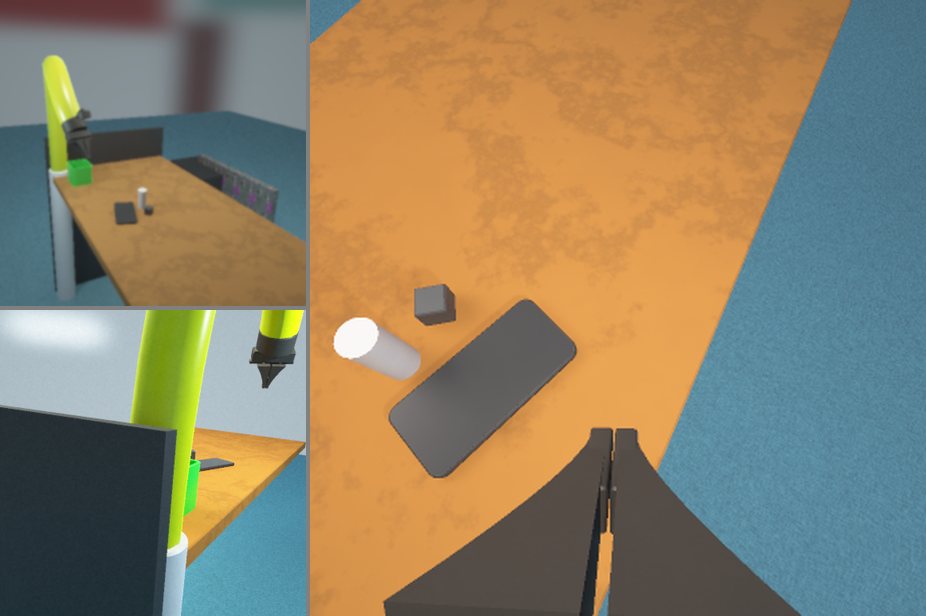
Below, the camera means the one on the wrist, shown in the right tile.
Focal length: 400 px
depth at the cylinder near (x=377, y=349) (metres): 0.283
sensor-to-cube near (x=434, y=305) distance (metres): 0.337
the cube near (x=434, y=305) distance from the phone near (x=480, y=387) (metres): 0.080
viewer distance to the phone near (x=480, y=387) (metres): 0.329
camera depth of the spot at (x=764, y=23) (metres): 0.525
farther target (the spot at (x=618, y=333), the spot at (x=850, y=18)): spot at (x=850, y=18)
